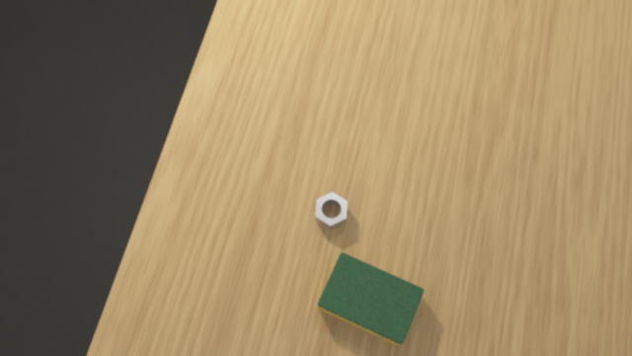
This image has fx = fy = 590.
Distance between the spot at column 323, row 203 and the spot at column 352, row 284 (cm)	10.9 centimetres
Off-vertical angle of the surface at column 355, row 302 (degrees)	90 degrees
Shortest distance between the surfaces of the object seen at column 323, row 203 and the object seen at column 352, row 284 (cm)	3.8 centimetres
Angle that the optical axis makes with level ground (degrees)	69 degrees
